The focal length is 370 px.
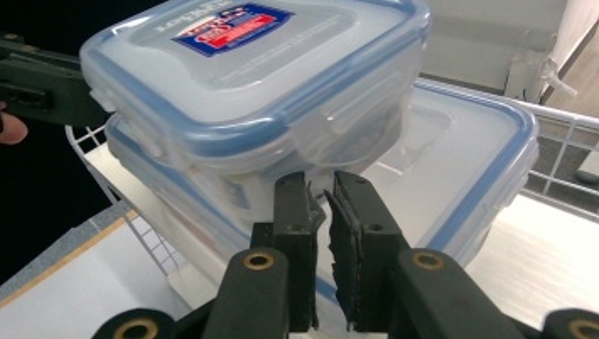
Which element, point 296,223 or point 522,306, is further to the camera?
point 522,306

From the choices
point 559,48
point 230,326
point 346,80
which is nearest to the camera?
point 230,326

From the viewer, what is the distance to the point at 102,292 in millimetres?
447

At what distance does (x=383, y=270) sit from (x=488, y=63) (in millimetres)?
1636

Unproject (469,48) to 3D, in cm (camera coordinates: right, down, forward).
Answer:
(67.2, -47.9, 148.0)

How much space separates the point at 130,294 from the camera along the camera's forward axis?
43.7 centimetres

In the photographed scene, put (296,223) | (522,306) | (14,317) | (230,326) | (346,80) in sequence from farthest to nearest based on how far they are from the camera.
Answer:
(14,317) > (522,306) > (346,80) > (296,223) > (230,326)

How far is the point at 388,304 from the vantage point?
7.7 cm

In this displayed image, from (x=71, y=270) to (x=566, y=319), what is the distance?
1.847ft

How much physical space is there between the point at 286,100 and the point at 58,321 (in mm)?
478

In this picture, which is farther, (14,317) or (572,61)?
(572,61)

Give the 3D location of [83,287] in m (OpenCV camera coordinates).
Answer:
(-0.278, 0.152, 0.456)

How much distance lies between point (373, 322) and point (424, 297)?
23 mm

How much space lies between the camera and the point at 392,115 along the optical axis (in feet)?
0.539

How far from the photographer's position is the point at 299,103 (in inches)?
4.00

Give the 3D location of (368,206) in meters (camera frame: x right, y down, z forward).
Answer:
(0.017, 0.009, 0.088)

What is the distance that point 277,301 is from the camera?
5.8 cm

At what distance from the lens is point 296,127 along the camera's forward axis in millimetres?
101

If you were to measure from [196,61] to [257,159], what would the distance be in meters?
0.073

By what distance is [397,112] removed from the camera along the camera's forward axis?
0.546ft

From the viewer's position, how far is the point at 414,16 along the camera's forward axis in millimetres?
153

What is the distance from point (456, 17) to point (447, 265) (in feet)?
5.234

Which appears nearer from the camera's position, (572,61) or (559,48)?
(559,48)
